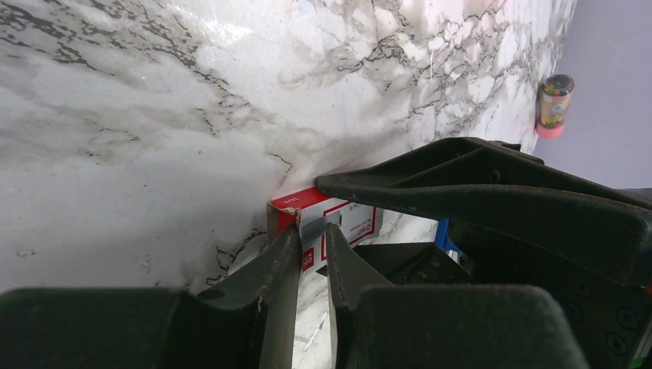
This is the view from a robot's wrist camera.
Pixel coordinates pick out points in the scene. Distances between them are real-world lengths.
- est. distance point [354, 84] to point [458, 119]: 6.5 inches.
- est. distance point [227, 163] to point [600, 295]: 5.4 inches.
- est. distance point [217, 260] to point [322, 50]: 3.9 inches.
- depth of point [600, 295]: 4.3 inches.
- measured depth of point [322, 50]: 5.7 inches.
- point [227, 163] depth (from camera): 4.9 inches.
- point [354, 84] camera range: 6.7 inches.
